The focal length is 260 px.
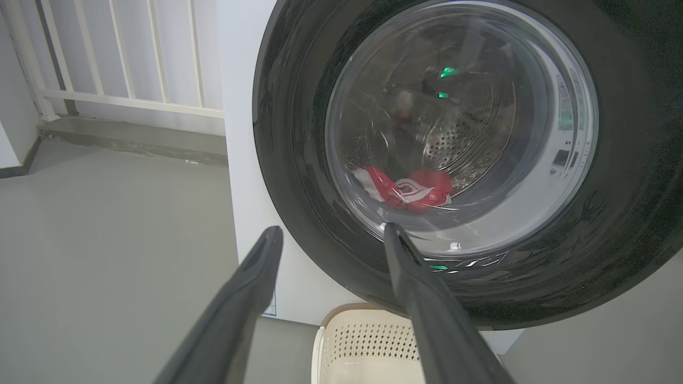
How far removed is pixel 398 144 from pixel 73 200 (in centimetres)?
92.0

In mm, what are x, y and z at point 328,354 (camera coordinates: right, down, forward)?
(-19, 300, 460)

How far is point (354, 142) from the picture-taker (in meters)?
0.378

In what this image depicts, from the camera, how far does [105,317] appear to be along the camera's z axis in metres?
0.471

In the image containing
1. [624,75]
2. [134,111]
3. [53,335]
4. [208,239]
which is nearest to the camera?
[624,75]

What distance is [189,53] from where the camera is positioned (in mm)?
890

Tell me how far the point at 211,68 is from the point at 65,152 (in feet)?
2.106

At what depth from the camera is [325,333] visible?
41.0cm

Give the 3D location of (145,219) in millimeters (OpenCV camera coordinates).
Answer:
(-533, 94, 713)

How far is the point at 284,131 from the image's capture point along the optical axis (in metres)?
0.306

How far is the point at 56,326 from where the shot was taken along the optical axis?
0.436m

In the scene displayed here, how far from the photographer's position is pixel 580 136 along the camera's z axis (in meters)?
0.324

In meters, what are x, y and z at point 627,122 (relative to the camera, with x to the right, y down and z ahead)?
(0.301, -0.066, 0.256)

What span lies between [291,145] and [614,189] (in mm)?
381

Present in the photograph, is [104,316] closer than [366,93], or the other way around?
[366,93]

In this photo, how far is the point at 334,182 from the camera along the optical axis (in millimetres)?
363

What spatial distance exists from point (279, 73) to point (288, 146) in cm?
8.3

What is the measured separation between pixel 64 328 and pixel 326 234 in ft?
1.671

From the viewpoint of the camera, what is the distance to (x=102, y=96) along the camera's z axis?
99.2 centimetres

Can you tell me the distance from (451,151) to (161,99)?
106.9 centimetres

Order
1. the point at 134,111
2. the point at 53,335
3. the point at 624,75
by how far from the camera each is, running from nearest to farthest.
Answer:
the point at 624,75, the point at 53,335, the point at 134,111

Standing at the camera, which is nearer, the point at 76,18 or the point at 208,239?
the point at 208,239

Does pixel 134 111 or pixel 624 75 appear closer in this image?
pixel 624 75
